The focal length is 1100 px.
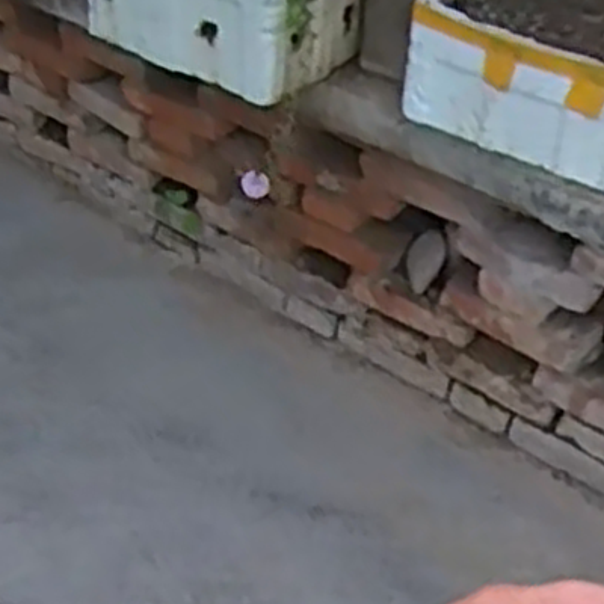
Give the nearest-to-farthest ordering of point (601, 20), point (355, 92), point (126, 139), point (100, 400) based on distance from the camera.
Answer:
point (601, 20) → point (355, 92) → point (100, 400) → point (126, 139)

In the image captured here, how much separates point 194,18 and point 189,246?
744 mm

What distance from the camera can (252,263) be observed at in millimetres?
2152

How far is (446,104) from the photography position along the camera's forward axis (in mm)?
1551

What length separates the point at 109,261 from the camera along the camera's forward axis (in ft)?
7.550

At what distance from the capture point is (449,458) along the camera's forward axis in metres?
2.009

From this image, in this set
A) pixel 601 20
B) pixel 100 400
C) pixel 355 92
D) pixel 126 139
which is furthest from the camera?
pixel 126 139

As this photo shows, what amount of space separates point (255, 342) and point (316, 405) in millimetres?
173

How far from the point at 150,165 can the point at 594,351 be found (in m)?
0.982

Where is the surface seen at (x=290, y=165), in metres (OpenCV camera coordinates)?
(-0.022, -0.246, 1.969)

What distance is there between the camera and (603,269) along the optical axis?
1.642 metres

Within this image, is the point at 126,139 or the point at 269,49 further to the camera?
the point at 126,139

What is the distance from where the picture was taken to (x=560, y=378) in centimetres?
179.2

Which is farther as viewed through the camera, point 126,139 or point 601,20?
point 126,139

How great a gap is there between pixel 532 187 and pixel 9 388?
1.065m

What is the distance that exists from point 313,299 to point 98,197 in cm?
60.1

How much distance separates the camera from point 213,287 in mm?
2236

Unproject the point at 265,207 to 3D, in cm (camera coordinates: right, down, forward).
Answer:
(-7.3, -18.2, 210.6)

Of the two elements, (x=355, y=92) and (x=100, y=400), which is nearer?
(x=355, y=92)

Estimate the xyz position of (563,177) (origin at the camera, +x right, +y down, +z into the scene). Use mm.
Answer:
(352, -168, 1500)

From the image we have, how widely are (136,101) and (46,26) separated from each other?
28.8cm

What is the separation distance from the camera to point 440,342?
1971 mm

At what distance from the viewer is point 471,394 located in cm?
197.4
